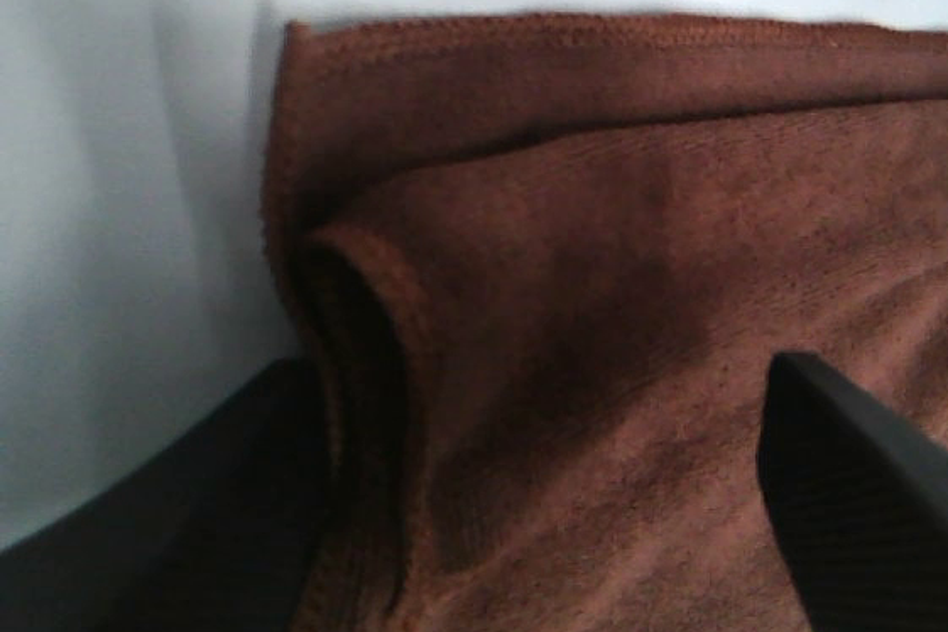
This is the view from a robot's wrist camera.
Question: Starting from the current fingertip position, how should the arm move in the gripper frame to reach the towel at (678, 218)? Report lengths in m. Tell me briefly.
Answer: 0.027 m right, 0.013 m up and 0.043 m forward from the fingertips.

